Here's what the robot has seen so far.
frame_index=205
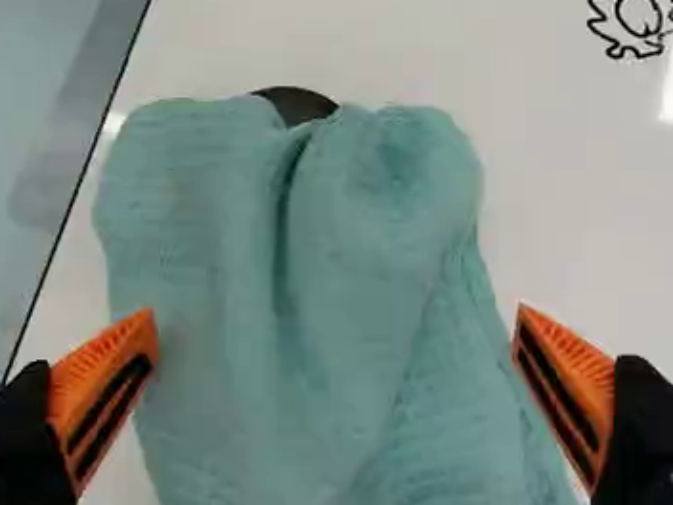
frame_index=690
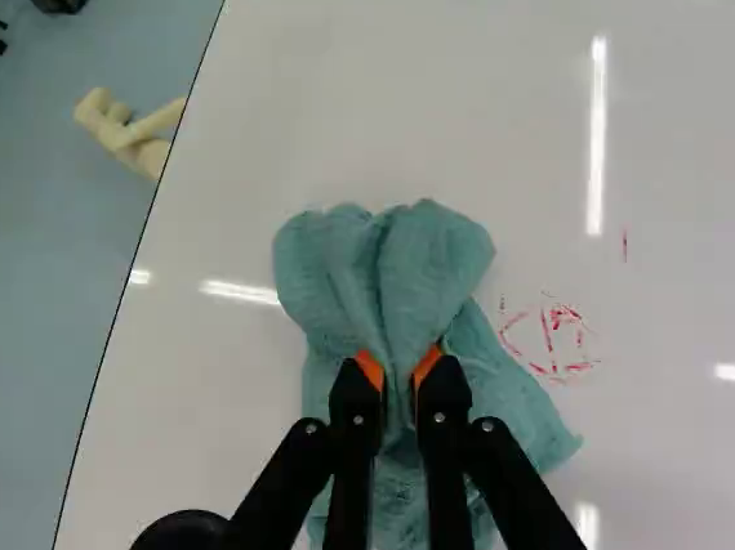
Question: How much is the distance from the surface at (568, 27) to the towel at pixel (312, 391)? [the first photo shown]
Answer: ~9 inches

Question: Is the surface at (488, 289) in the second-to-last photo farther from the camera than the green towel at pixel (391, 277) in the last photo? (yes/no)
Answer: yes

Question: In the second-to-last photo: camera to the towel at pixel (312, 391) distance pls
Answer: ~7 inches

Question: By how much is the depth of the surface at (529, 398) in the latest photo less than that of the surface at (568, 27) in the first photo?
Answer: 2 inches

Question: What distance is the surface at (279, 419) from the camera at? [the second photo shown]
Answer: ~8 inches

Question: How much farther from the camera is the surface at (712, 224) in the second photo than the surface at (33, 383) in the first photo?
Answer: 3 inches

